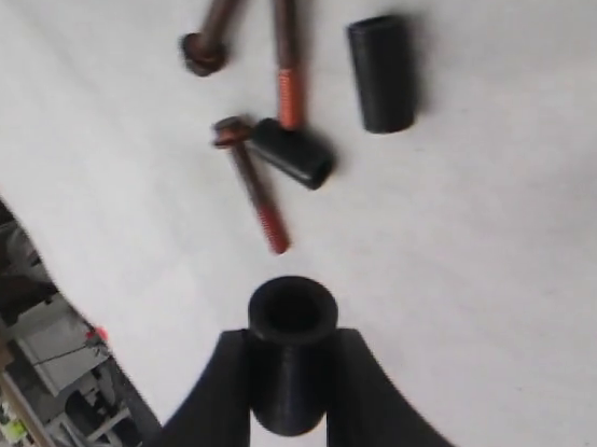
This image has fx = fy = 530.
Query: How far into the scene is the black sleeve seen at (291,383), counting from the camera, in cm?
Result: 10.2 cm
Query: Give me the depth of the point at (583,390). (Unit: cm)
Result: 18.6 cm
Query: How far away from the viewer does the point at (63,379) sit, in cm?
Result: 274.0 cm
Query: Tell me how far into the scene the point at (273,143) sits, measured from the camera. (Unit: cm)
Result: 21.0 cm
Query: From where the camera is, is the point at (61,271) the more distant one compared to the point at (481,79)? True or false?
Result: true
